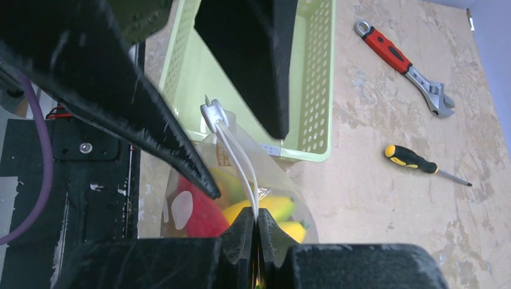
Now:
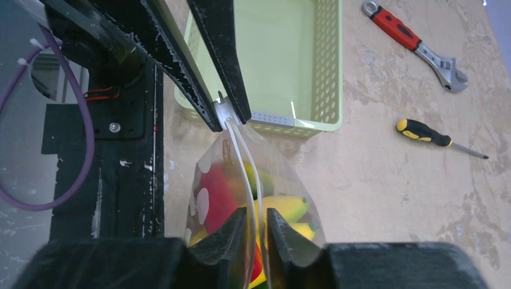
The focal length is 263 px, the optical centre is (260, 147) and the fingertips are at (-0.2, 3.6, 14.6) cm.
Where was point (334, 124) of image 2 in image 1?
[322, 154]
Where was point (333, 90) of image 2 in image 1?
[322, 116]
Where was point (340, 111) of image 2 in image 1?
[329, 139]
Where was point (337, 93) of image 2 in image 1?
[326, 119]
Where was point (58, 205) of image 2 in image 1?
[15, 236]
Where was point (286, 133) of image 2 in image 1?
[272, 158]
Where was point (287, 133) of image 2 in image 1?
[272, 158]
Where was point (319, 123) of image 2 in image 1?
[307, 153]
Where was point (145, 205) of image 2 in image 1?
[116, 233]
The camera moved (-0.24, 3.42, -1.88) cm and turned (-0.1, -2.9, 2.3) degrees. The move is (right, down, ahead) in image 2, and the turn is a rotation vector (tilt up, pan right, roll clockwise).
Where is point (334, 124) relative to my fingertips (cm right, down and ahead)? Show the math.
Same point in image 1: (322, 154)
Lens distortion: small
With the camera's turn undone = (322, 154) rotated by (0.1, 2.9, -2.3) degrees = (336, 151)
Parallax in y = 151 − 124 = 27 px
Pixels from centre = 151 − 147 = 4 px
Depth = (focal length × move down − pixels from centre × move ahead) / parallax = (263 × 3.42 − 4 × (-1.88)) / 27 = (899.46 − (-7.52)) / 27 = 906.98 / 27 = 33.6 cm
Right of the camera ≈ 9.6 cm
Down from the camera ≈ -3.0 cm
Offset = (right, down, depth) − fingertips = (9.6, -3.0, 33.6) − (-0.2, 3.6, 14.6) = (9.8, -6.6, 19.0) cm
Would the fingertips close on that exact spot? no
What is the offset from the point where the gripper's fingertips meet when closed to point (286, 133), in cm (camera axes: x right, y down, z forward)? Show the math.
Same point in image 1: (272, 158)
Lens distortion: small
With the camera's turn undone = (272, 158) rotated by (0.1, 2.9, -2.3) degrees = (286, 157)
Parallax in y = 157 − 133 = 24 px
Pixels from centre = 157 − 147 = 10 px
Depth = (focal length × move down − pixels from centre × move ahead) / parallax = (263 × 3.42 − 10 × (-1.88)) / 24 = (899.46 − (-18.8)) / 24 = 918.26 / 24 = 38.3 cm
Right of the camera = (x − centre x) × depth / focal length = (286 − 260) × 38.3 / 263 = 3.8 cm
Down from the camera = (y − centre y) × depth / focal length = (133 − 147) × 38.3 / 263 = -2.0 cm
Offset = (right, down, depth) − fingertips = (3.8, -2.0, 38.3) − (-0.2, 3.6, 14.6) = (4.0, -5.6, 23.7) cm
Would the fingertips close on that exact spot? no
